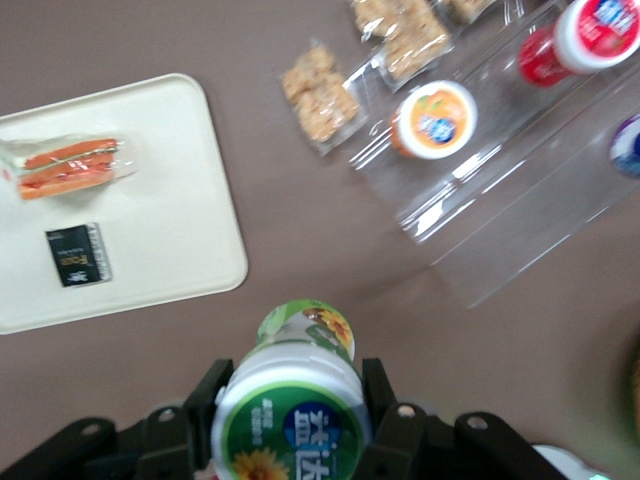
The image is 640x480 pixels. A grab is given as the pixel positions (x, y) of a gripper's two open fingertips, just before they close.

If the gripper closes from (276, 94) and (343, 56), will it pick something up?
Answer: Yes

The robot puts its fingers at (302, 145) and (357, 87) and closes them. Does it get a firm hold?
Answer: Yes

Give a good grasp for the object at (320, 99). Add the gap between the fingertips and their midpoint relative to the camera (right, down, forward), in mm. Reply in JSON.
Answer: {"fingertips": [[289, 119], [354, 82]], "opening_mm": 82, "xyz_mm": [-3, -154, 425]}

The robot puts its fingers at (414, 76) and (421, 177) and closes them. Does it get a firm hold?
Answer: Yes

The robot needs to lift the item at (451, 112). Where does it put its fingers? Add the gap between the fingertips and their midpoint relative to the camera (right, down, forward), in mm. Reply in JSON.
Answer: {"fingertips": [[405, 83], [446, 167]], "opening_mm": 75, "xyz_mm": [83, -93, 312]}

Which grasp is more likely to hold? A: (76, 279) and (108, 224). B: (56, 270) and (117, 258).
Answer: B

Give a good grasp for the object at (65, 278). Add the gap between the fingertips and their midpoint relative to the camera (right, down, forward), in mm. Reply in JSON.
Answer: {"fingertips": [[87, 217], [96, 285]], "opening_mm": 88, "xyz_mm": [-297, 15, 489]}

